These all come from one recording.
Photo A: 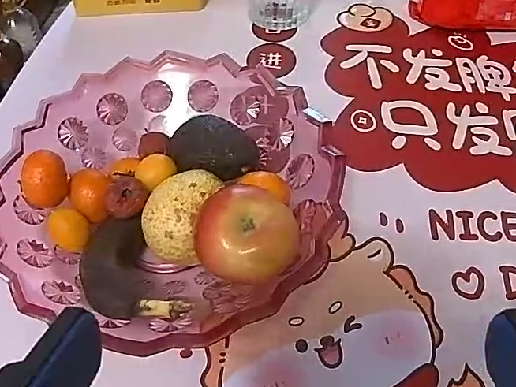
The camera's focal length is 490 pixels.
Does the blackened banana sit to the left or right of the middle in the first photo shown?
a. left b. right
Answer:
a. left
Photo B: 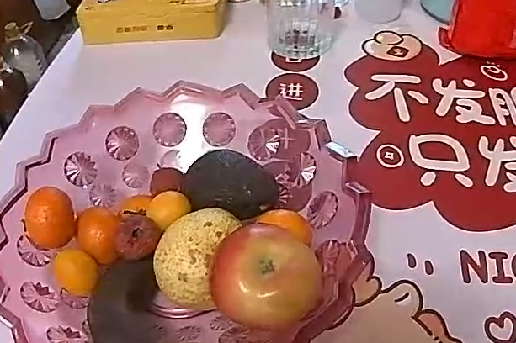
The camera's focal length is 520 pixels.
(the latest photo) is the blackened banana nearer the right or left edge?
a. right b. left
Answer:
b. left
